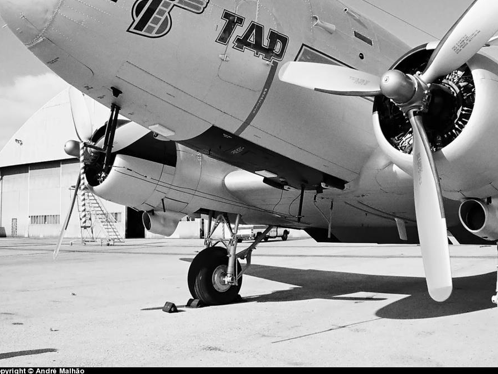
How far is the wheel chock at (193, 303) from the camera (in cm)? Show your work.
Edge pixels: (185, 305), (204, 305)
Physical span ~ 32.7 cm
Apparent span = 204 - 185 = 19 px
Focal length ~ 530 px
Depth = focal length * physical span / apparent span = 530 * 32.7 / 19 = 912.2 cm
